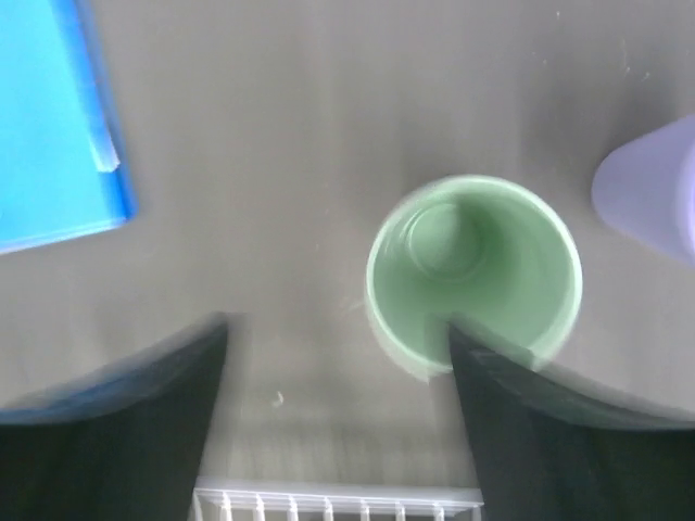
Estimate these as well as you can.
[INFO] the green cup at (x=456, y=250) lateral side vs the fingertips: right
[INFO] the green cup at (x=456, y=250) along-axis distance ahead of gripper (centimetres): 12.4
